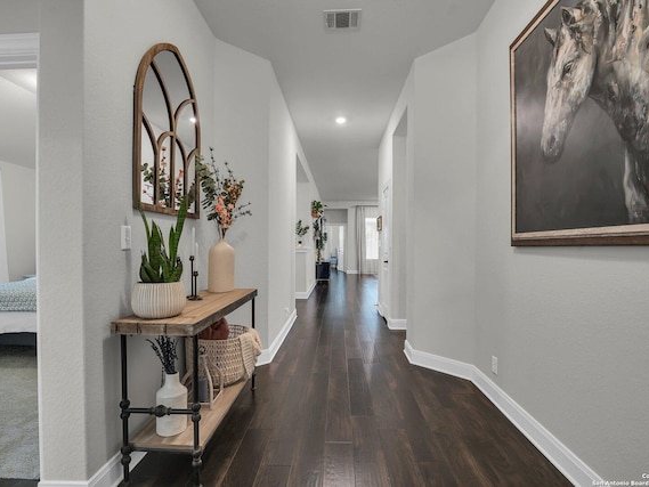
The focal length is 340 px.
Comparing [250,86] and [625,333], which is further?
[250,86]

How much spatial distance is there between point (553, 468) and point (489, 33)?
111 inches

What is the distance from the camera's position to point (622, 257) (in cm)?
133

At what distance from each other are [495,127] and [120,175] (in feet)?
7.89

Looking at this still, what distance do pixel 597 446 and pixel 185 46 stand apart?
3218 mm

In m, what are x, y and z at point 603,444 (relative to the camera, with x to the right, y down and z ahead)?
(1.17, 0.84, 1.41)

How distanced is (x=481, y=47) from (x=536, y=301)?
2.04 meters

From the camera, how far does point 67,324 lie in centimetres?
135

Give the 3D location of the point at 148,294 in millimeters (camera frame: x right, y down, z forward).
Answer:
(-777, 227, 1492)

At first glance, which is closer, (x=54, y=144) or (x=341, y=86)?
(x=54, y=144)

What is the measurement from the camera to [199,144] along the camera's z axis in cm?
253

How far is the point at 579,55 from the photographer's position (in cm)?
155

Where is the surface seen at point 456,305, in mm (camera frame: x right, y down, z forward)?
(1127, 525, 2871)

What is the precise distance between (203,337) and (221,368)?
0.23 metres

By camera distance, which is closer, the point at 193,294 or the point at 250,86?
the point at 193,294

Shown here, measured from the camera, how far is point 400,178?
14.3 feet

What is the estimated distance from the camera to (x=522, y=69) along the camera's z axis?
6.68 feet

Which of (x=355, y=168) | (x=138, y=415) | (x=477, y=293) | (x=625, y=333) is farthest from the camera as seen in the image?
(x=355, y=168)

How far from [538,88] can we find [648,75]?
734 mm

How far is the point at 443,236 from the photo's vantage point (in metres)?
2.95

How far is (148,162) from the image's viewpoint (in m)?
1.83

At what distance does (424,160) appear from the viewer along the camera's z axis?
119 inches

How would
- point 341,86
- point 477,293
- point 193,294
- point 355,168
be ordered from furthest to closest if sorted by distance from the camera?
point 355,168, point 341,86, point 477,293, point 193,294
